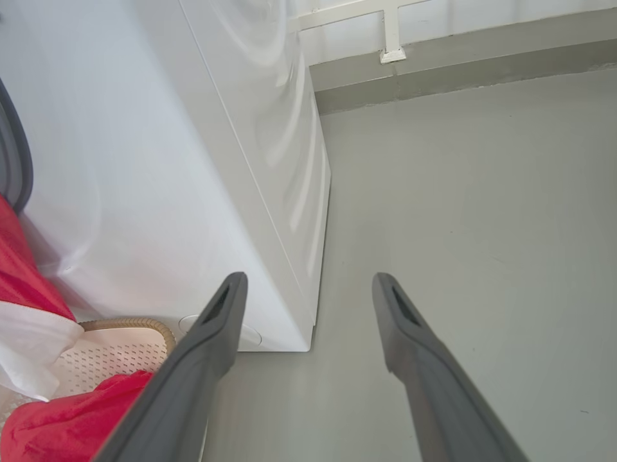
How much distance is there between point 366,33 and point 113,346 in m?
0.976

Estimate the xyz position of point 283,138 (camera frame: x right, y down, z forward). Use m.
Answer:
(-0.028, -0.105, 0.363)

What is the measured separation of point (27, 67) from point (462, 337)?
1.604ft

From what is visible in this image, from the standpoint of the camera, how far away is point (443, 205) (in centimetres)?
56.6

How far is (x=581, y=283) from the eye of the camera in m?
0.409

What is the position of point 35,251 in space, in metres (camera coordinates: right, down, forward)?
(-0.296, 0.023, 0.326)

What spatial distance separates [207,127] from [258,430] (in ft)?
1.174

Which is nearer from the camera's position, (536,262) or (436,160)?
(536,262)

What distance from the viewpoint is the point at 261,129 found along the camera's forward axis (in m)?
0.299

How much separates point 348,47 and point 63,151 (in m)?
0.915

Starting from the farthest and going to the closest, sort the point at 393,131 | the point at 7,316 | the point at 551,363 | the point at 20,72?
the point at 393,131 > the point at 551,363 > the point at 7,316 > the point at 20,72

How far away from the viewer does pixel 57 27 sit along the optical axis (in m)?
0.153

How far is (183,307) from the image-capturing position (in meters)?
0.351

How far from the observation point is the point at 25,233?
31.2 cm

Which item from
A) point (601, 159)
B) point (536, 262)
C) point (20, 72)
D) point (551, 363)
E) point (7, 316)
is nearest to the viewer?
point (20, 72)

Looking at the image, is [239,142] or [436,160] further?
[436,160]

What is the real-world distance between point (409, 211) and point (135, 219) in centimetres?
46.0

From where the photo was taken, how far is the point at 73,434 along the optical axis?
329mm

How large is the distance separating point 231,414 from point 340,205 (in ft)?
1.322

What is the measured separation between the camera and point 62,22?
0.497 ft

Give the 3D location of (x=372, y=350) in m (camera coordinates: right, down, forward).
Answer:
(0.084, 0.158, 0.414)

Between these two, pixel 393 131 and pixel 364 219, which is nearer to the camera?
pixel 364 219

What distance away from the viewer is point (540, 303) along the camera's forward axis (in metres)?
0.406
